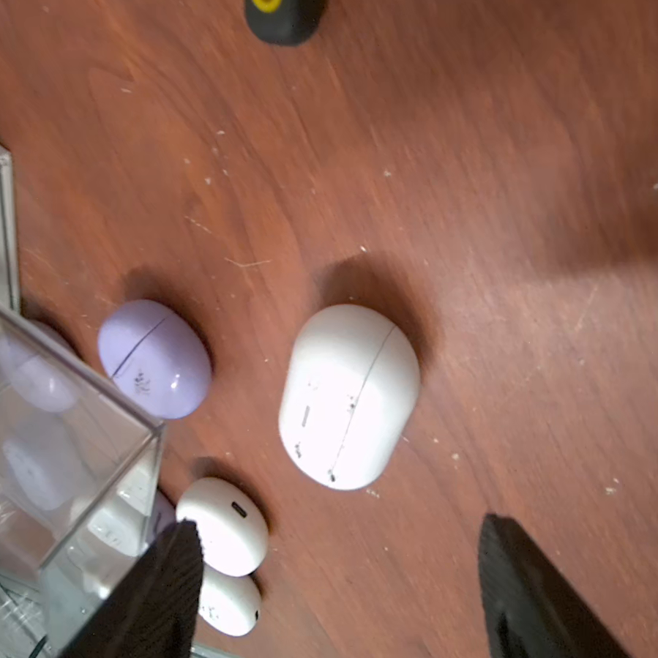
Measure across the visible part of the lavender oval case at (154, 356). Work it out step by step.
Real size ≈ 4.6 cm
Opposite edges: (111, 313), (200, 403)
Size in the image = sqrt((200 - 111)^2 + (403 - 313)^2) = 127 px
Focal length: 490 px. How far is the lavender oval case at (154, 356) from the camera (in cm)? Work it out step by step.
Distance = focal length * real size / size in the image = 490 * 4.6 / 127 = 17.7 cm
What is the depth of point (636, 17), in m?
0.090
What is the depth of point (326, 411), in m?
0.142
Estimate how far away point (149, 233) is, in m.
0.182
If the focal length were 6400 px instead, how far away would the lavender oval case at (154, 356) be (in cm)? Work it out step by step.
Distance = focal length * real size / size in the image = 6400 * 4.6 / 127 = 231.8 cm
